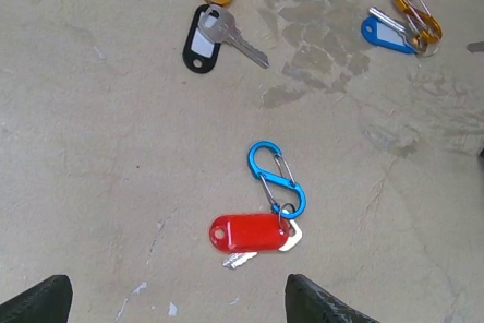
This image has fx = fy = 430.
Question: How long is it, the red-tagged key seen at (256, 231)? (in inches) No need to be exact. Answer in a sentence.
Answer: In real life, the red-tagged key seen at (256, 231) is about 2in long.

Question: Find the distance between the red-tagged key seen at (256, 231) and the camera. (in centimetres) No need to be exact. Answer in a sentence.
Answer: Along the camera's viewing axis, the red-tagged key seen at (256, 231) is 25cm out.

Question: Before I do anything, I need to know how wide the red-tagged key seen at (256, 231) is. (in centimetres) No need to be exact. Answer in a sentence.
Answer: The red-tagged key seen at (256, 231) has a width of 2cm.

